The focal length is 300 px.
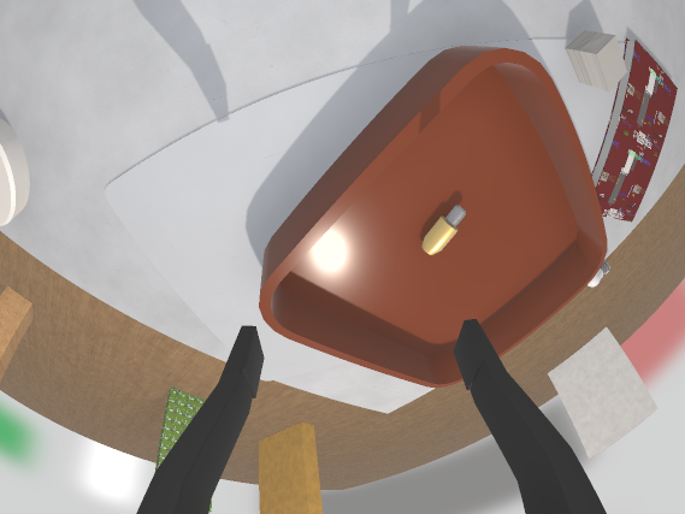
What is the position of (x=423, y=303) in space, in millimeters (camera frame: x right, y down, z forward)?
(73, 42, 261)

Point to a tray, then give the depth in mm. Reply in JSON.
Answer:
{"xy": [496, 249], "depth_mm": 234}

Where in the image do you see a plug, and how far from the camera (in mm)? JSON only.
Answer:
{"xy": [443, 231], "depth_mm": 196}

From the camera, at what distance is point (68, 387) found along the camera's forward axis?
149.8cm

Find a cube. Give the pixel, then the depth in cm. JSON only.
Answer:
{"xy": [594, 63], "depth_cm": 11.8}

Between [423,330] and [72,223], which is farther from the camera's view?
[423,330]

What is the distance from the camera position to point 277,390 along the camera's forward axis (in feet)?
5.38

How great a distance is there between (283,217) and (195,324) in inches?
5.46

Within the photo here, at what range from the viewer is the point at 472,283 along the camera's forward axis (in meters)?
0.26

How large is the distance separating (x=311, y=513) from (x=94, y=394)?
6.005 ft

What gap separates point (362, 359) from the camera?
23.3 centimetres

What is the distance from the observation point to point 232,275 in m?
0.21

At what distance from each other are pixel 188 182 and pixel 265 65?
0.278ft

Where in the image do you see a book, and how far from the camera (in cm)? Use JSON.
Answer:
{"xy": [626, 136], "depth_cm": 16.8}

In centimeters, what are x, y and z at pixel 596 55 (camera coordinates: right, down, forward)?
(16.6, -12.9, 11.1)

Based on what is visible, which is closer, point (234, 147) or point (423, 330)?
point (234, 147)

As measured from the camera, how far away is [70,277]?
189mm

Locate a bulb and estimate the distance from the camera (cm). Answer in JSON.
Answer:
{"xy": [601, 272], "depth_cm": 27.0}

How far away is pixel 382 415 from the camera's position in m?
2.11

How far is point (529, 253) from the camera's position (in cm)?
24.4

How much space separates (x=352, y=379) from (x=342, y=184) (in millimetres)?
263

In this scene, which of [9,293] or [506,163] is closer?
[506,163]
